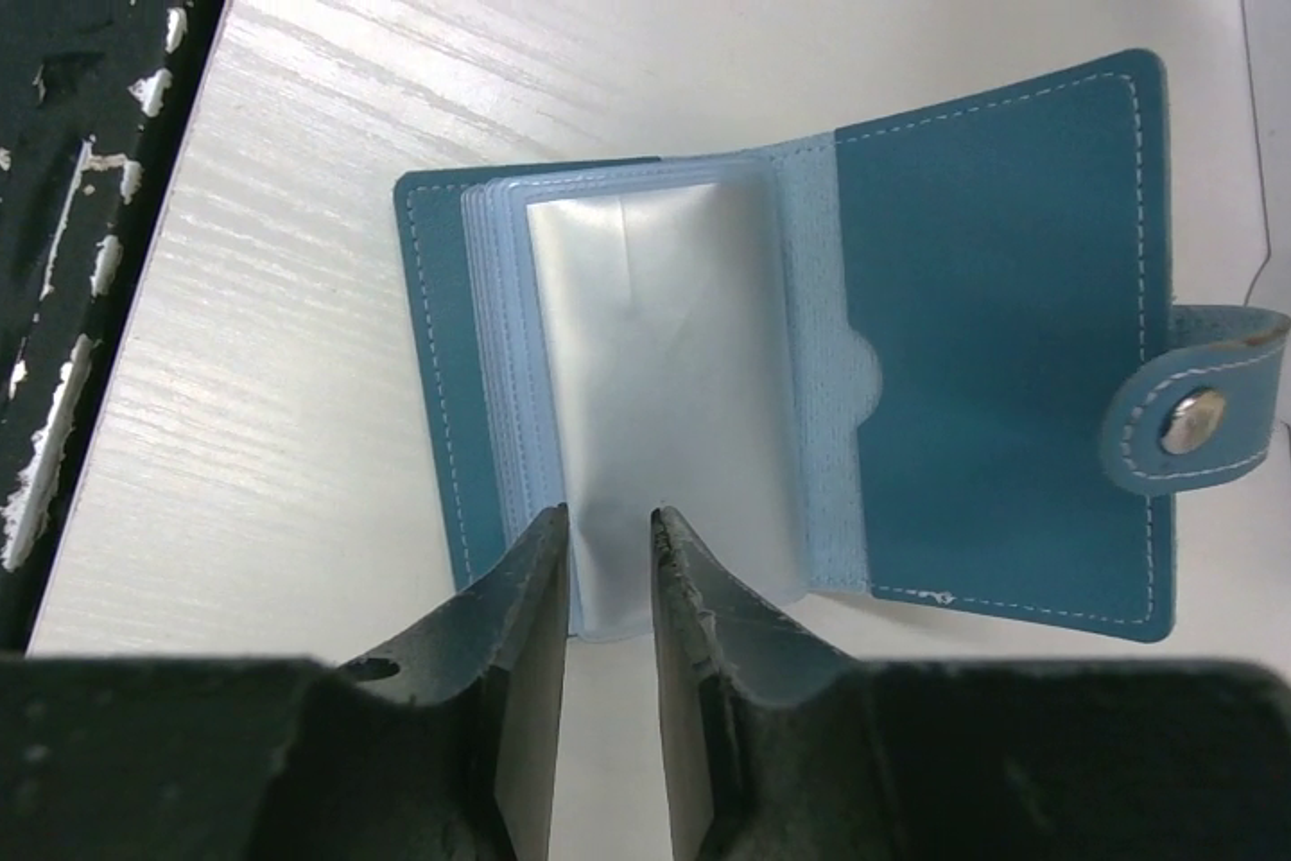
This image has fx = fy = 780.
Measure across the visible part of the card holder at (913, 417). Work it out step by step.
Physical size: about 14.6 cm
Edges: (437, 465), (1287, 321)
Size in the image = sqrt((1287 - 437)^2 + (465 - 321)^2) = 862 px
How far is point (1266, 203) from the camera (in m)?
0.218
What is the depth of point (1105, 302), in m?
0.121
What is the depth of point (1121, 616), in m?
0.133
